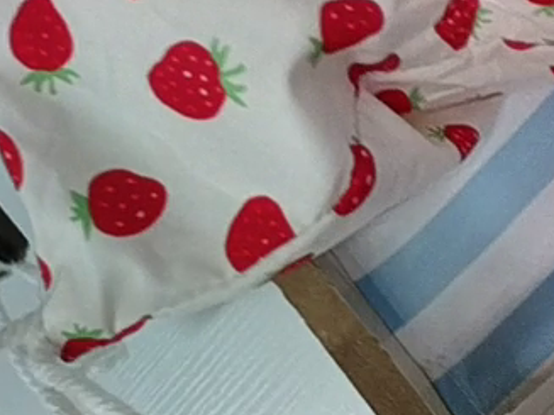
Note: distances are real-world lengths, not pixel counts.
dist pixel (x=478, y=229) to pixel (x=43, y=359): 12.9 centimeters.
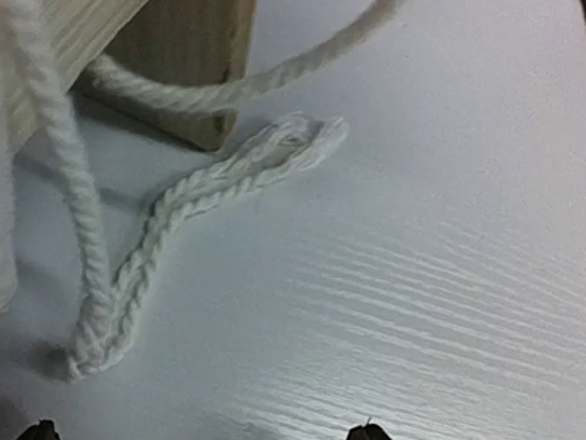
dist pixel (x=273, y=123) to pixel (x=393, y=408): 10.5 centimeters.
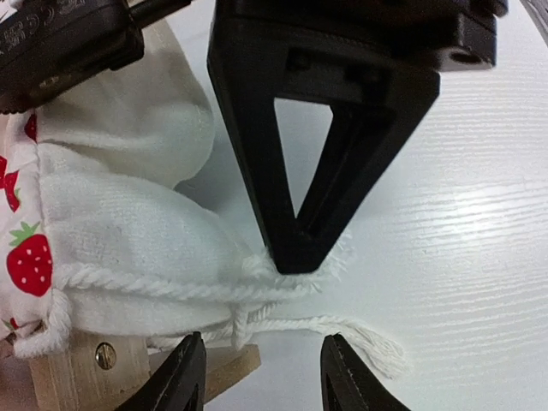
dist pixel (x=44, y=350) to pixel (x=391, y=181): 17.2 centimeters.
